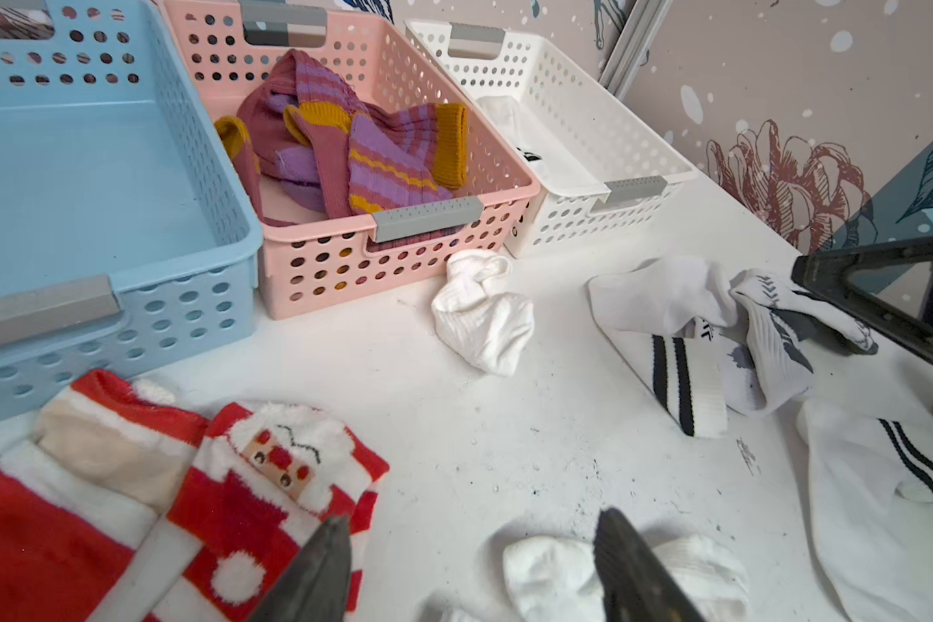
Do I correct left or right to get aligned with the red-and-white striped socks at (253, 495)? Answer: left
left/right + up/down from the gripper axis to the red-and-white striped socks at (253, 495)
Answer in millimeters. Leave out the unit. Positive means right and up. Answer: [-98, -84]
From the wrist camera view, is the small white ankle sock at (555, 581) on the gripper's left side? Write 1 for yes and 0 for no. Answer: 0
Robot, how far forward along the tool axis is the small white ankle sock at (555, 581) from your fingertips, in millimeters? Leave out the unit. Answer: 68
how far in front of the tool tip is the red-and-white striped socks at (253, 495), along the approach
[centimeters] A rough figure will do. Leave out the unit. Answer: 7
